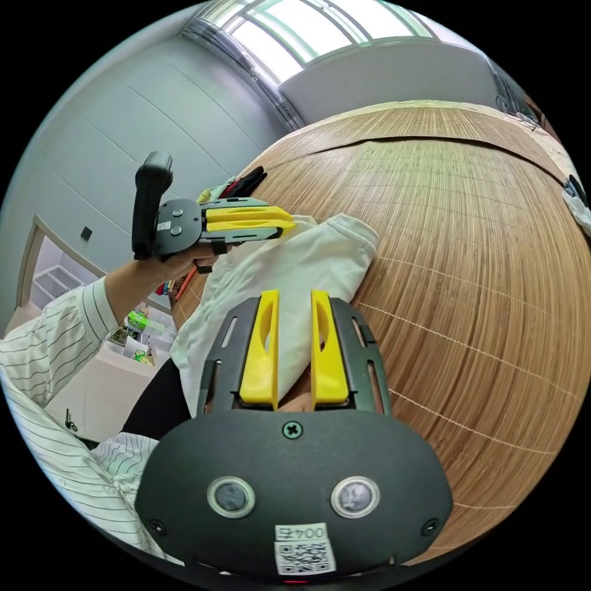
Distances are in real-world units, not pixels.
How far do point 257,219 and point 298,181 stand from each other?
361mm

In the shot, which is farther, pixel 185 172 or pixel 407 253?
pixel 185 172

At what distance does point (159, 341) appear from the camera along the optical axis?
2492 millimetres

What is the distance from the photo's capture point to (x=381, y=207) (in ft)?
0.783

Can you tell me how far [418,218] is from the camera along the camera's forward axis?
19.3cm

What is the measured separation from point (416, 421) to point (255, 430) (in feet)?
0.495

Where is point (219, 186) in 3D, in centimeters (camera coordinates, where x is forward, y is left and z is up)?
(87.1, 48.7, 70.6)

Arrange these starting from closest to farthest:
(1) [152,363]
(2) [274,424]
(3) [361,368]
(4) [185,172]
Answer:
(2) [274,424], (3) [361,368], (4) [185,172], (1) [152,363]

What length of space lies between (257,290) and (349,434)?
0.773ft

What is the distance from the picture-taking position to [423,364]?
127 mm

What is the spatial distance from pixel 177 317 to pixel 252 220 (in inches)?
17.81

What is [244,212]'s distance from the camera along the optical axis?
0.184m

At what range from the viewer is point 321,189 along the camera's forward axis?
1.175 ft

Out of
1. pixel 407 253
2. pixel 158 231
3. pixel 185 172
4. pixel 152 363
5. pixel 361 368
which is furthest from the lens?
pixel 152 363

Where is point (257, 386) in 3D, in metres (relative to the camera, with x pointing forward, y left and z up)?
(0.062, 0.016, -0.035)

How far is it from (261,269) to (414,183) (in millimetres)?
314

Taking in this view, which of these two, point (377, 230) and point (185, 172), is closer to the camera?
point (377, 230)

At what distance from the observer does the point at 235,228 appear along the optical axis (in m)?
0.173

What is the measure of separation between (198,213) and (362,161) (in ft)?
1.340

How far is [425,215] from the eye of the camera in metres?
0.188

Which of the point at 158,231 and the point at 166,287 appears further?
the point at 166,287

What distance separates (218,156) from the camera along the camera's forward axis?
1.359 m

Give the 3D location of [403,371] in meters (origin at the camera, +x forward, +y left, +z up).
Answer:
(0.135, -0.100, -0.068)
